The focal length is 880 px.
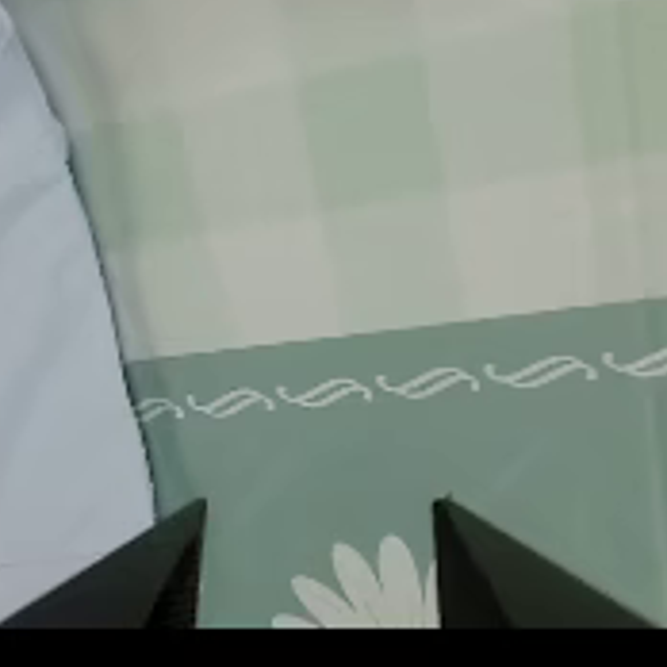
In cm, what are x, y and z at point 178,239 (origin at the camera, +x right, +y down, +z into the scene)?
(-5.2, -3.1, 29.2)

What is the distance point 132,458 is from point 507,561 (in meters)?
0.201

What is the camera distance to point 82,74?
0.283 meters

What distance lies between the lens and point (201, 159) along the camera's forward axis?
0.280 meters

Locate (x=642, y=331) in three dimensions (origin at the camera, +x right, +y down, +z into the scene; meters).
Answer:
(0.089, 0.000, 0.255)

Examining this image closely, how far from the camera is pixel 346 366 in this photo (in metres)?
0.288

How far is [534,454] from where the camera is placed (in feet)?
0.907

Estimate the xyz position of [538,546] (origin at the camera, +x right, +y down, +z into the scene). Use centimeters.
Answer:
(6.7, 6.9, 28.7)

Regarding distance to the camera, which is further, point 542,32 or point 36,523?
point 36,523

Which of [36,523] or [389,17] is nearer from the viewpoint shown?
[389,17]

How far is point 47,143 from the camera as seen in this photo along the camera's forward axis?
294mm

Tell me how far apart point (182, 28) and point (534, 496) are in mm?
182

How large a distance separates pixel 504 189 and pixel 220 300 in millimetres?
100

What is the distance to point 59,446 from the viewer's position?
336mm

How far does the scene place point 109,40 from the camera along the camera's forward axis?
276mm

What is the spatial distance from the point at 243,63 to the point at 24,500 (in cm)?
19.7

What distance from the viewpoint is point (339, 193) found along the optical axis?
271mm

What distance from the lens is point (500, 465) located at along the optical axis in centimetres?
28.1

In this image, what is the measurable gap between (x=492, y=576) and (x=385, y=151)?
146 millimetres

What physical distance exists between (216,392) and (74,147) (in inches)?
3.76
